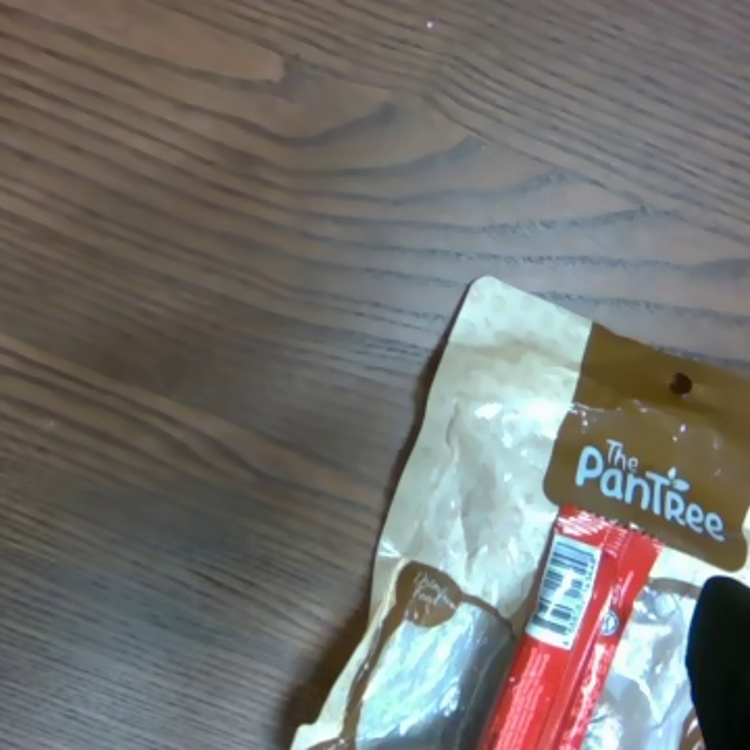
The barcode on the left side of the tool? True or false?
false

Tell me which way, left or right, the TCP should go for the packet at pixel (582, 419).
right

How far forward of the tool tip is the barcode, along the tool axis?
9.2 cm

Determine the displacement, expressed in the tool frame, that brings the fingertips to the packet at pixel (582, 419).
right by 8.5 cm, down by 3.7 cm and forward by 12.0 cm

